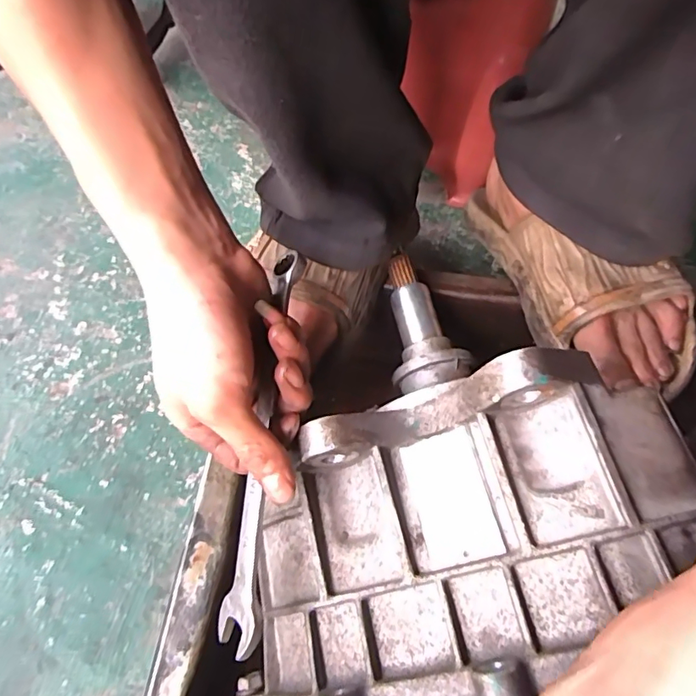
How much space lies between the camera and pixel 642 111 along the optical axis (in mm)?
224

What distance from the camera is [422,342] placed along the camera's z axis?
0.32m

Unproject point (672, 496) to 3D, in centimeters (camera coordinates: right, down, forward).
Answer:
(13.7, 6.3, 21.4)

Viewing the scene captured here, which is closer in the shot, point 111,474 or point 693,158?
point 693,158

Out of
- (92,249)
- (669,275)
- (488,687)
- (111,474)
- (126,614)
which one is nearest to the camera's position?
(488,687)

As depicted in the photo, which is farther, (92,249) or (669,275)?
(92,249)

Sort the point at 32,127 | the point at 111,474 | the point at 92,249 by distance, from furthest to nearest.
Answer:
the point at 32,127
the point at 92,249
the point at 111,474

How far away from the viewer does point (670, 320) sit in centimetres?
32.7

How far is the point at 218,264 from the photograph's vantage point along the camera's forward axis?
0.765 ft

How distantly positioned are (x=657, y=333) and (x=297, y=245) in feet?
0.78

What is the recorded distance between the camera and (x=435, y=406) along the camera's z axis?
258 millimetres

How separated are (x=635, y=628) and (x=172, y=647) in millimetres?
230

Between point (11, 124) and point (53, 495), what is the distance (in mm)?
480

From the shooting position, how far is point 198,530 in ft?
0.97

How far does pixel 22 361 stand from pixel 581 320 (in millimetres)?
463

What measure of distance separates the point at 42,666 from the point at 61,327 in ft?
0.91

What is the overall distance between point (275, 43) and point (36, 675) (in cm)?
42.1

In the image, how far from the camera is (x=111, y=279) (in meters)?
0.50

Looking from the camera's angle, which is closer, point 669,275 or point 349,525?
point 349,525

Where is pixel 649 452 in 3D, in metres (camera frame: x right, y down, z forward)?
(0.133, 0.046, 0.223)

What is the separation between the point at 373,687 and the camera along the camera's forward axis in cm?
21.7

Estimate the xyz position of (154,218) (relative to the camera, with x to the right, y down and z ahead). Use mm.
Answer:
(-86, -57, 224)

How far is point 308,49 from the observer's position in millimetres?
191
